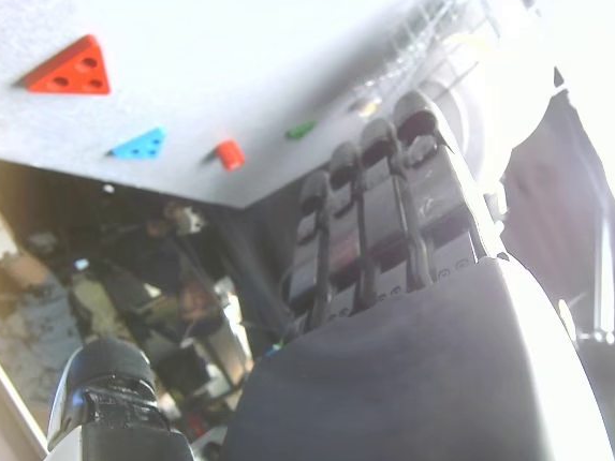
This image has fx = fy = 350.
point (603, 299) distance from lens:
543 millimeters
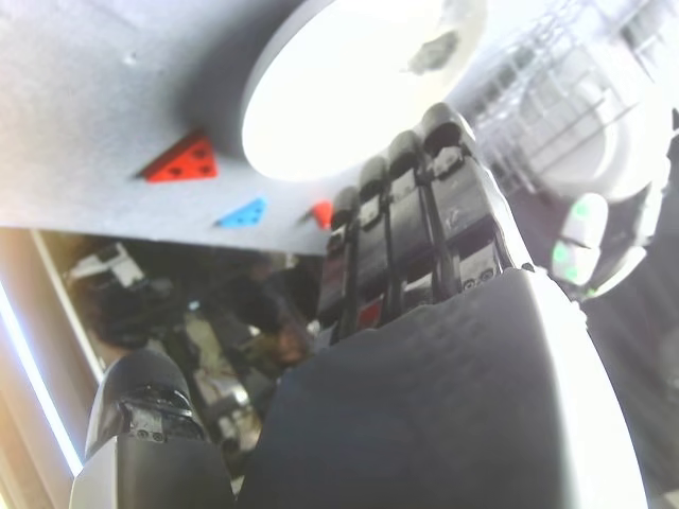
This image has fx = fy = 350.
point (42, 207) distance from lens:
211 millimeters
